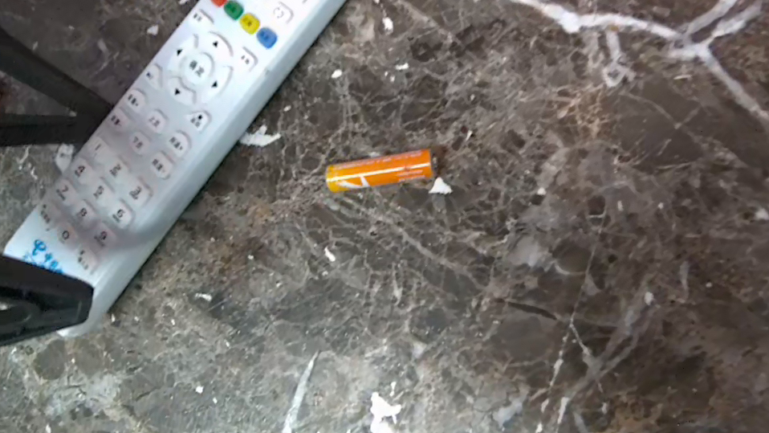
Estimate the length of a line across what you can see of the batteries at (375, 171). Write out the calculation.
Real span: about 4.4 cm
Edges: (325, 178), (435, 163)
Span in pixels = sqrt((435 - 325)^2 + (178 - 163)^2) = 111 px
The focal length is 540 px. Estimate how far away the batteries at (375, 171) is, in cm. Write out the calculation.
Depth = focal length * real span / span in pixels = 540 * 4.4 / 111 = 21.4 cm
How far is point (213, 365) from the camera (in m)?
0.217
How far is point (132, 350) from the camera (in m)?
0.227
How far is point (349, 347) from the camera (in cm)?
20.5
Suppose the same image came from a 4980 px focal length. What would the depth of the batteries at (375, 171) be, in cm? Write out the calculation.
Depth = focal length * real span / span in pixels = 4980 * 4.4 / 111 = 197.4 cm
